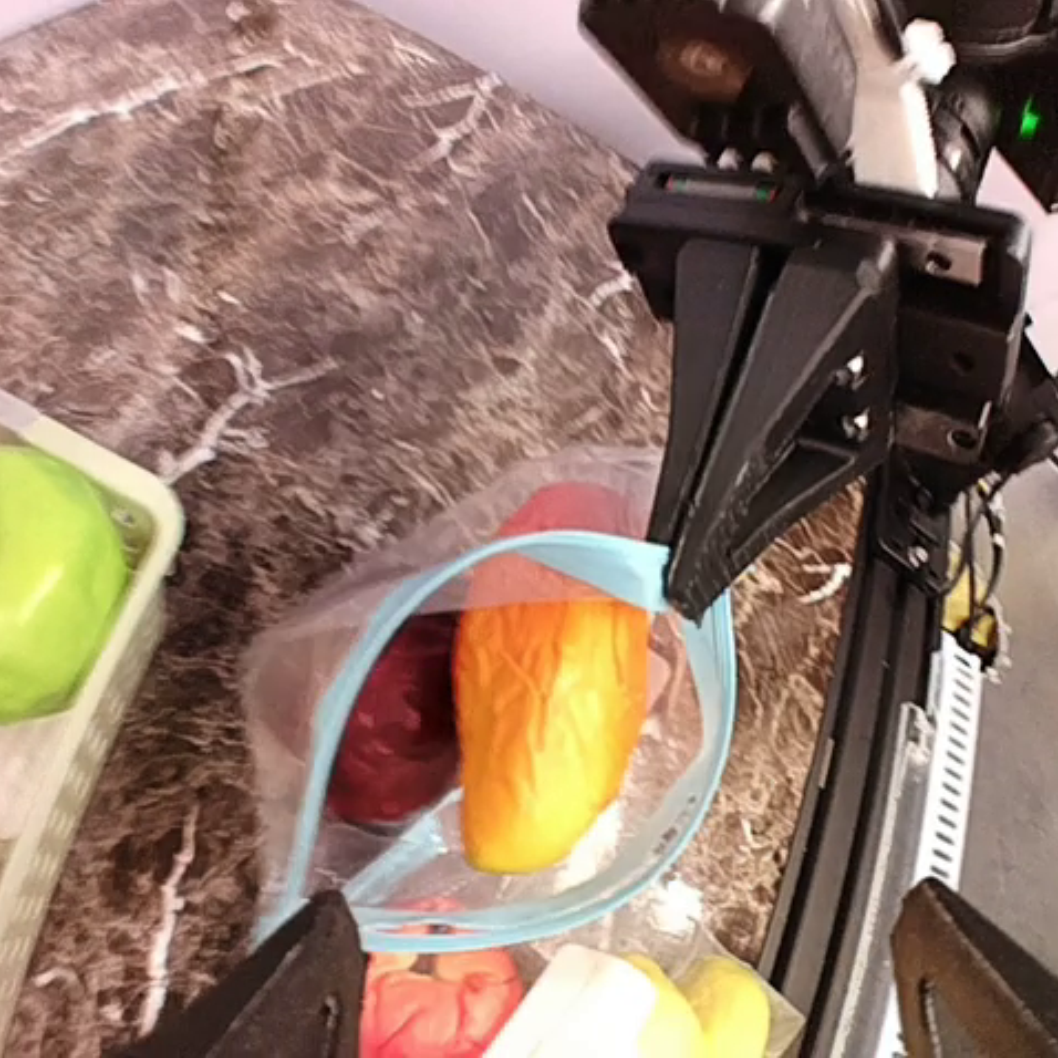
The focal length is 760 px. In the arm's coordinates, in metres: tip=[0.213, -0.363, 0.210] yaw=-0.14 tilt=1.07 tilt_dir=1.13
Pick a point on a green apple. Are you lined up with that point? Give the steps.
Green apple: at (25, 561)
Where the gripper would land if it went straight down: (402, 943)
Offset right in the image ≈ -0.122 m
Offset up in the image ≈ 0.073 m
Image right, in the arm's axes = (cos(yaw), sin(yaw)) = (cos(-0.14), sin(-0.14)) = (0.990, -0.140)
Image up, in the arm's axes = (-sin(yaw), cos(yaw)) = (0.140, 0.990)
Move = offset right · image right + offset up · image up = -0.122 · (0.990, -0.140) + 0.073 · (0.140, 0.990) = (-0.111, 0.089) m
New position = tip + move = (0.213, -0.363) + (-0.111, 0.089) = (0.102, -0.274) m
Distance to move = √((-0.111)² + 0.089²) = 0.142 m
Lined up (within 0.02 m)? 0.142 ≥ 0.02, so no
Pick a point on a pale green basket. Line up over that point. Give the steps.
Pale green basket: at (5, 879)
Where the gripper would land if it went straight down: (402, 943)
Offset right in the image ≈ -0.112 m
Offset up in the image ≈ -0.005 m, ignoring height (the point only appears above the landing spot because of the viewpoint)
Image right, in the arm's axes = (cos(yaw), sin(yaw)) = (cos(-0.14), sin(-0.14)) = (0.990, -0.140)
Image up, in the arm's axes = (-sin(yaw), cos(yaw)) = (0.140, 0.990)
Move = offset right · image right + offset up · image up = -0.112 · (0.990, -0.140) + (-0.005) · (0.140, 0.990) = (-0.112, 0.011) m
New position = tip + move = (0.213, -0.363) + (-0.112, 0.011) = (0.101, -0.352) m
Distance to move = √((-0.112)² + 0.011²) = 0.113 m
Already lined up (within 0.02 m)? 0.113 ≥ 0.02, so no
